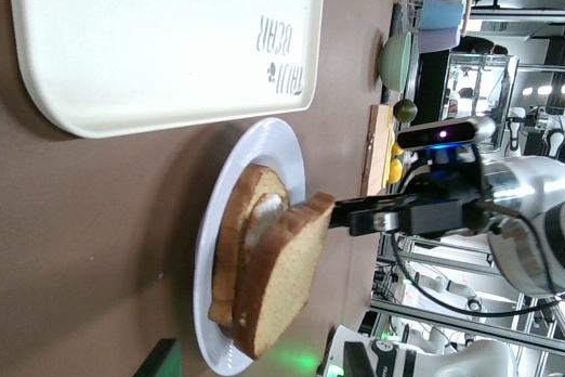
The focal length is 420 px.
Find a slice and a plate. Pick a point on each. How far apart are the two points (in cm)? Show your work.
Slice: pixel (278, 277), depth ≈ 29.2 cm
Plate: pixel (268, 144), depth ≈ 35.1 cm
Gap across the image ≈ 10.3 cm
Depth gap = 35.1 − 29.2 = 5.9 cm
Total distance = √(gap across the image² + depth gap²) = √(10.3² + 5.9²) = 11.9 cm
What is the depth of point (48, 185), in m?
0.19
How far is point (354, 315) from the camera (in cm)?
122.3
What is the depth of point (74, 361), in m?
0.22
